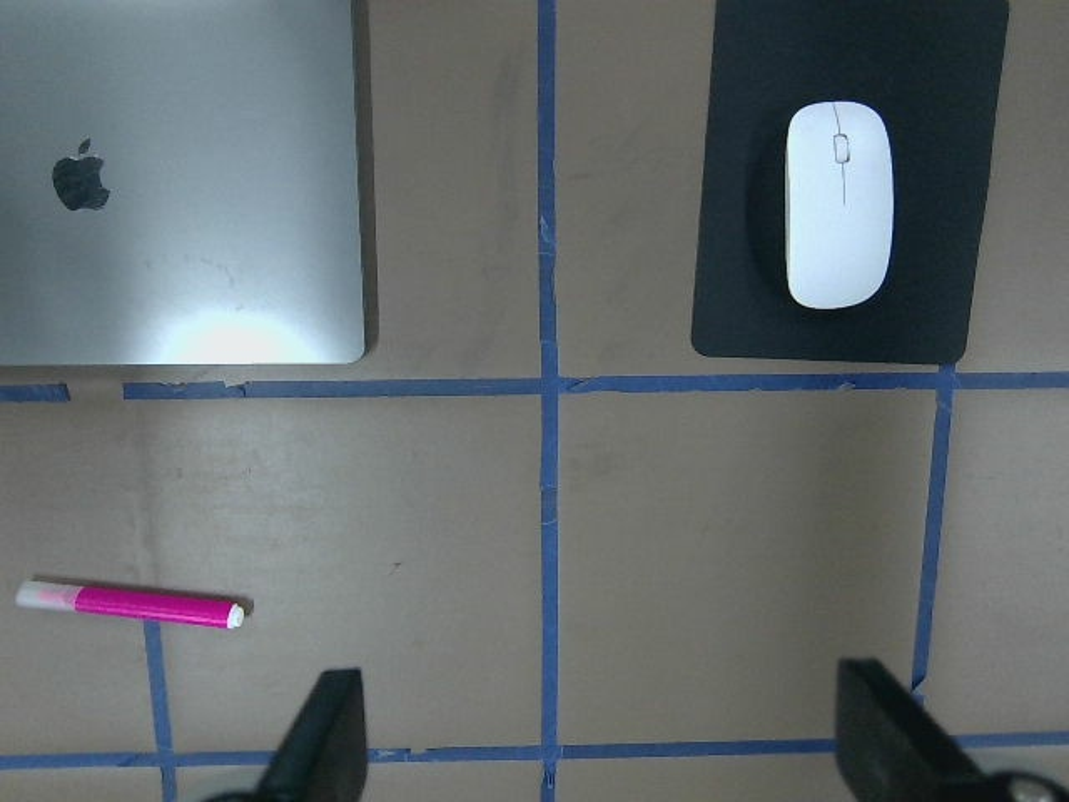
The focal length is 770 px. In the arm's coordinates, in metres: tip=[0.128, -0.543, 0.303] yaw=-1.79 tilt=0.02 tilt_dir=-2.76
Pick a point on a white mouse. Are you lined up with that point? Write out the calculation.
White mouse: pixel (841, 182)
Spot straight below the gripper: (553, 440)
Gap right in the picture: about 0.155 m
Gap up in the picture: about 0.145 m
Picture right, in the arm's axes = (cos(yaw), sin(yaw)) = (cos(-1.79), sin(-1.79)) = (-0.217, -0.976)
Picture up, in the arm's axes = (-sin(yaw), cos(yaw)) = (0.976, -0.217)
Move = gap right * picture right + gap up * picture up = 0.155 * (-0.217, -0.976) + 0.145 * (0.976, -0.217) = (0.108, -0.183) m
Target = tip + move = (0.128, -0.543) + (0.108, -0.183) = (0.236, -0.726) m
Length of the move = sqrt(0.108^2 + (-0.183)^2) = 0.212 m
Lined up (within 0.02 m)? 0.212 >= 0.02, so no
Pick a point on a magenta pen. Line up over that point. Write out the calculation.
Magenta pen: pixel (172, 609)
Spot straight below the gripper: (553, 440)
Gap right in the picture: about -0.232 m
Gap up in the picture: about -0.099 m
Picture right, in the arm's axes = (cos(yaw), sin(yaw)) = (cos(-1.79), sin(-1.79)) = (-0.217, -0.976)
Picture up, in the arm's axes = (-sin(yaw), cos(yaw)) = (0.976, -0.217)
Move = gap right * picture right + gap up * picture up = -0.232 * (-0.217, -0.976) + (-0.099) * (0.976, -0.217) = (-0.046, 0.248) m
Target = tip + move = (0.128, -0.543) + (-0.046, 0.248) = (0.082, -0.295) m
Length of the move = sqrt((-0.046)^2 + 0.248^2) = 0.252 m
Lined up to begin with (within 0.02 m)? 0.252 >= 0.02, so no
